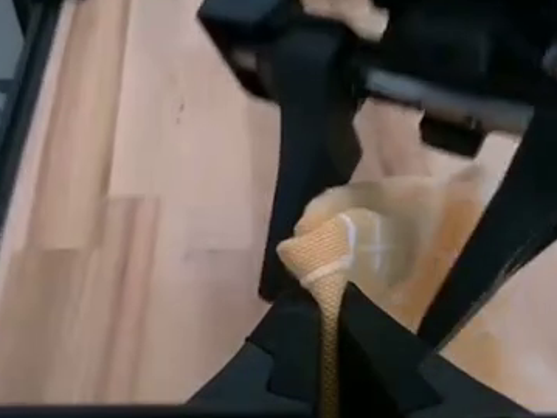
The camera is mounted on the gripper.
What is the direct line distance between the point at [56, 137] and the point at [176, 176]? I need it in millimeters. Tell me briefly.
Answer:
approx 79 millimetres
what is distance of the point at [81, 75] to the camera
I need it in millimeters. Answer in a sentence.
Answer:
That's 346 millimetres.
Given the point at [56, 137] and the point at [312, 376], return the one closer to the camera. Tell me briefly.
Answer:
Should be the point at [312, 376].
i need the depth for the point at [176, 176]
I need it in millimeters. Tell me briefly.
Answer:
303 millimetres or so.
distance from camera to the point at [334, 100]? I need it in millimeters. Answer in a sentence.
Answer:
Its depth is about 170 millimetres.
